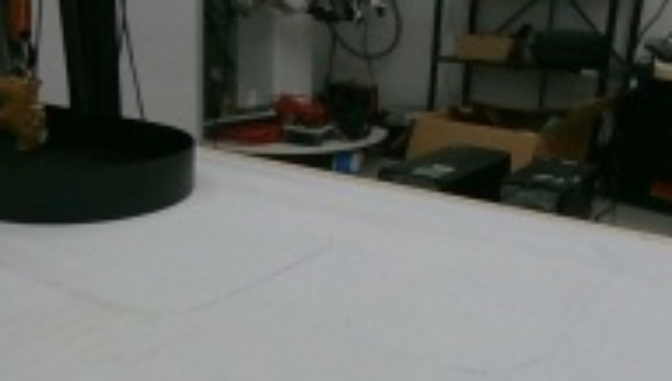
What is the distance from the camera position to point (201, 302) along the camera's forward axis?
32.3 cm

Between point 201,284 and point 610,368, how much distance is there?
17.4 centimetres

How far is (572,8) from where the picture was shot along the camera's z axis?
321.2 cm

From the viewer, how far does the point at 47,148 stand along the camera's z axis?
1.923ft

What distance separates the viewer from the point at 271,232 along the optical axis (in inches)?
16.39

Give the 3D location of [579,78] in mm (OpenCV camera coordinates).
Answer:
(935, -428, 3083)

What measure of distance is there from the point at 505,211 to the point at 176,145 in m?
0.222

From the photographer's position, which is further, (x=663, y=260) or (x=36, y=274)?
(x=663, y=260)

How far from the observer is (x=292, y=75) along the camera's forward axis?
3.283 metres

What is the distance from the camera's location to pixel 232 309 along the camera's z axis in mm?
317

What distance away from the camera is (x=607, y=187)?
9.348 feet

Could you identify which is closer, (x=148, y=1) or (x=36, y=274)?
(x=36, y=274)

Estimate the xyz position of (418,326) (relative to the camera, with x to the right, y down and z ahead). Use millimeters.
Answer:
(33, 56, 311)

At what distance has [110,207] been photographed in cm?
42.5

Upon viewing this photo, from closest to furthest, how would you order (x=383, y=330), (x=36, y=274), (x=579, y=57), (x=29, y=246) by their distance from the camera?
1. (x=383, y=330)
2. (x=36, y=274)
3. (x=29, y=246)
4. (x=579, y=57)

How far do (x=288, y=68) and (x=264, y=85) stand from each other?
12.8 centimetres

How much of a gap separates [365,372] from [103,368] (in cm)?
9.4

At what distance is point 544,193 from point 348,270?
1.465m

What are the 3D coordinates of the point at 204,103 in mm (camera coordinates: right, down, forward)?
(-558, -365, 3212)

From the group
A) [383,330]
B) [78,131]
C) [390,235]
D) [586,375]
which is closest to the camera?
[586,375]

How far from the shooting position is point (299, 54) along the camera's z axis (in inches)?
129.19

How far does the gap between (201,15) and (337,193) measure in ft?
8.257

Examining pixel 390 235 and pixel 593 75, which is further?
pixel 593 75
